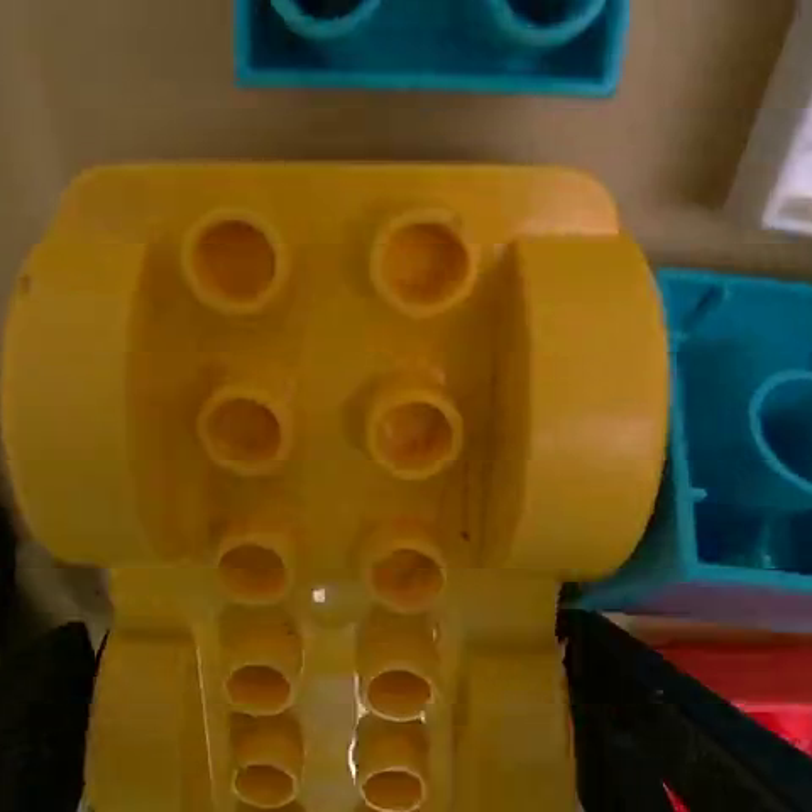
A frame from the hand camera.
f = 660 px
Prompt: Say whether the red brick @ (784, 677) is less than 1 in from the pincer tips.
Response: No

